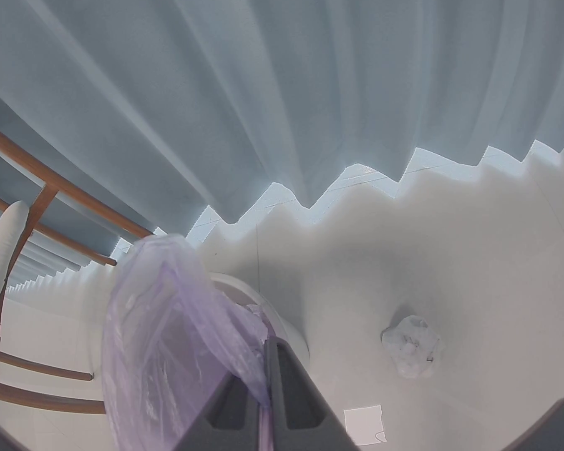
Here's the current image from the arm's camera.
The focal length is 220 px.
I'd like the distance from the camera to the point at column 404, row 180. 0.503 meters
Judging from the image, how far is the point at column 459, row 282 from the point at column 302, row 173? 0.386 meters
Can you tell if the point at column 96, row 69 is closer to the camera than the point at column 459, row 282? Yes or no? yes
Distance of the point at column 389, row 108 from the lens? 0.347 meters
